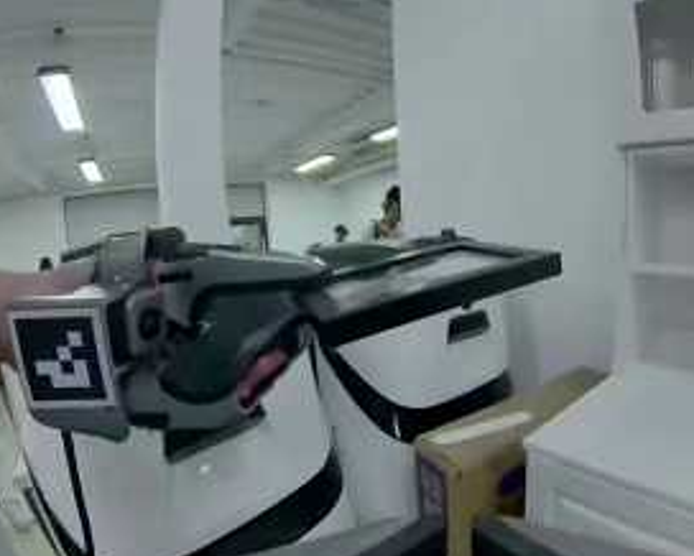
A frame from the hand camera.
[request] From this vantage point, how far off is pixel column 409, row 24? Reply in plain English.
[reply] Close to 1.56 m.
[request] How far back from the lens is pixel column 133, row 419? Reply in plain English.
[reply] Estimated at 0.19 m.
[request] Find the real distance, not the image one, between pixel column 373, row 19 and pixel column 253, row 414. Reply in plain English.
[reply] Somewhere around 2.66 m.
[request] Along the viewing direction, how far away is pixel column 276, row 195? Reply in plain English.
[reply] Roughly 4.48 m.
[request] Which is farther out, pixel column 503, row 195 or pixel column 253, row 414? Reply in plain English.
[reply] pixel column 503, row 195
